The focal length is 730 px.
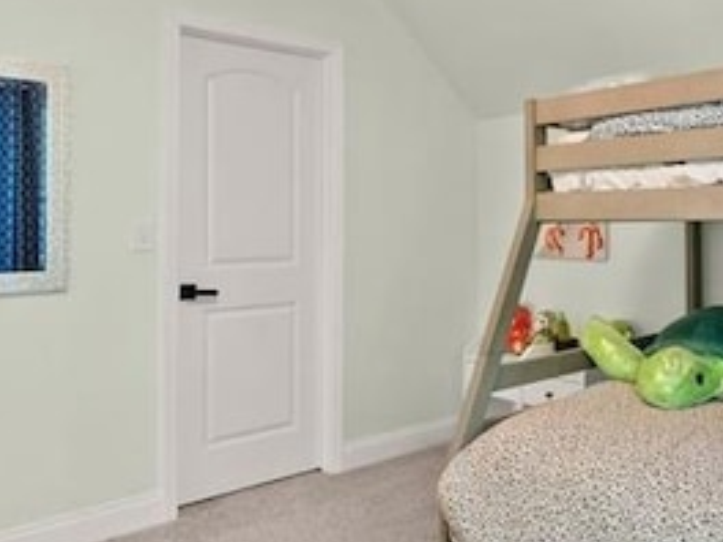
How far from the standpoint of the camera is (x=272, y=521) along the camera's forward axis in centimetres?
316

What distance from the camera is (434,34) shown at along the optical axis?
11.9 feet

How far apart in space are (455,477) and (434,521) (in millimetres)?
1019

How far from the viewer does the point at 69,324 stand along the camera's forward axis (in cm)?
302

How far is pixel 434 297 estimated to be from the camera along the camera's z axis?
3954 mm

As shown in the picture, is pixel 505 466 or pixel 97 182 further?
pixel 97 182

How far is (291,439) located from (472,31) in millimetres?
2144

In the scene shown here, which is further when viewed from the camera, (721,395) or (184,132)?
(184,132)

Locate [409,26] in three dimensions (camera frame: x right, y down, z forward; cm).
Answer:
(27, -128, 370)

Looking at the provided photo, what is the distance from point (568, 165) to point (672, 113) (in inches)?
14.5

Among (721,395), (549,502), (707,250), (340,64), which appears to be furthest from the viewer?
(340,64)

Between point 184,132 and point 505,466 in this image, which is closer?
point 505,466

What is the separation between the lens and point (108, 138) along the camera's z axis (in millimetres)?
3022

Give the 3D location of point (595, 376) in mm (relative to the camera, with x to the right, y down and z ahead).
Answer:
(1105, 489, 3283)

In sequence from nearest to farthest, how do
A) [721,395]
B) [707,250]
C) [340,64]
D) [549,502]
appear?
[549,502] < [721,395] < [707,250] < [340,64]

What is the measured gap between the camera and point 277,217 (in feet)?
11.6

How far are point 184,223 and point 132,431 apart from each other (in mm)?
852

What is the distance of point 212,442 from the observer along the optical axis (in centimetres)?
346

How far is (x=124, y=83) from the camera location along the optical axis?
9.98 ft

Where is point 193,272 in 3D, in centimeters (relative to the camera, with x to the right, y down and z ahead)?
(-68, -1, 336)

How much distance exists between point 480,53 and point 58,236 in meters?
2.01

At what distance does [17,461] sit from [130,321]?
1.92 ft

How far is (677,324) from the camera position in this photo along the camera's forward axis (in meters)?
2.40
